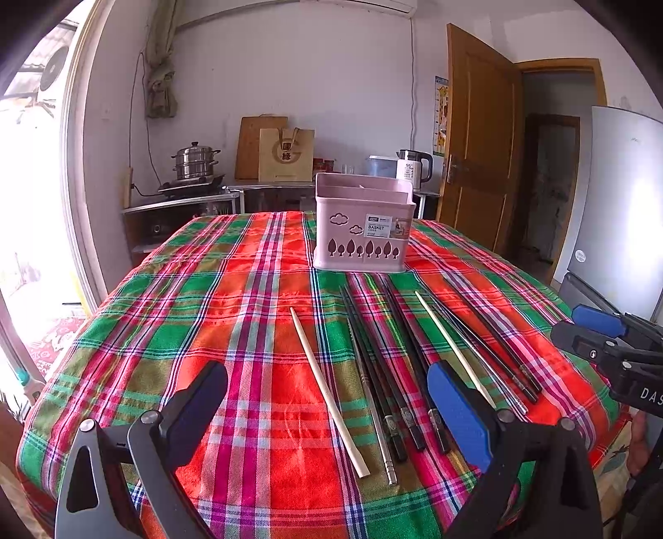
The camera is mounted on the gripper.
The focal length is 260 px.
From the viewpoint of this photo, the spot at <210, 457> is 0.13 meters away.
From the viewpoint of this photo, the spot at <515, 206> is 1.54 meters away.
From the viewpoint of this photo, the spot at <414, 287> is 0.35 meters away.
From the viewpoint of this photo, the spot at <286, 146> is 1.25 meters away.
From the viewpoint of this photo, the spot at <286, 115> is 1.37 meters away.
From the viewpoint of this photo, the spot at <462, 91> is 1.01 meters away.
